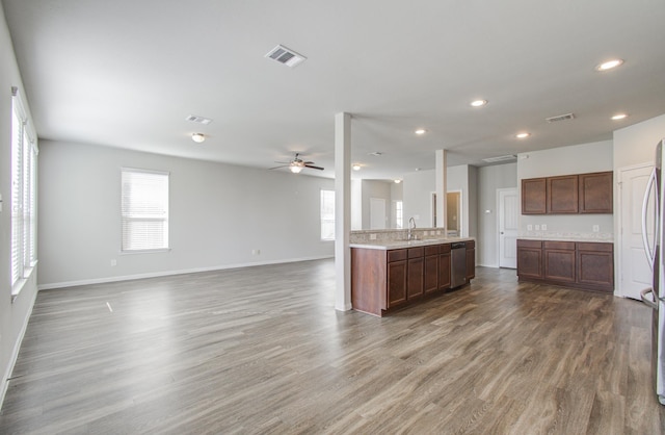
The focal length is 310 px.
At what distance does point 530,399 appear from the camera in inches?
85.9

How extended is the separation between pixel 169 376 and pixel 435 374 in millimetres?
2143

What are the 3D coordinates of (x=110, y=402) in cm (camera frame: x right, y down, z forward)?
(-153, 127, 216)

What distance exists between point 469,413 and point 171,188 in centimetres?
711

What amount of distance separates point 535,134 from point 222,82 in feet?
16.4

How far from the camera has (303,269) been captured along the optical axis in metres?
7.96

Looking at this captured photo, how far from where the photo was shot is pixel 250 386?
2.35 metres

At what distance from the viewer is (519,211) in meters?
6.82

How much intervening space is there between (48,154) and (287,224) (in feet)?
17.8

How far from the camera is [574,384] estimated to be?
2.36m

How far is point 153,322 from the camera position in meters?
3.83

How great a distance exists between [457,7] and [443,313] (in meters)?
3.43

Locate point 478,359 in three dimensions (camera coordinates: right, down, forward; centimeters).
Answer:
(130, 127, 279)

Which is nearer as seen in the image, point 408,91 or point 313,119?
point 408,91

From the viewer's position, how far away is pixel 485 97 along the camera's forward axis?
3.69 meters

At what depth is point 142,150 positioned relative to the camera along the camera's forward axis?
6.55 m

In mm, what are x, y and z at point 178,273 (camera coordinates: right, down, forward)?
(-3553, 1280, 7199)

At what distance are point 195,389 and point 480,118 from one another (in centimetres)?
463

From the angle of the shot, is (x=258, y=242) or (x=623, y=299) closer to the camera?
(x=623, y=299)

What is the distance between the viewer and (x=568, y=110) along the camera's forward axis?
13.5 feet

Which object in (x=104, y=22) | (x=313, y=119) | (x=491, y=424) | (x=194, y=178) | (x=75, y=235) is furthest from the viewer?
(x=194, y=178)

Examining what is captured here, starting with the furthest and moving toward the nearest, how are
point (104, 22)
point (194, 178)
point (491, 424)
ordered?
point (194, 178) → point (104, 22) → point (491, 424)
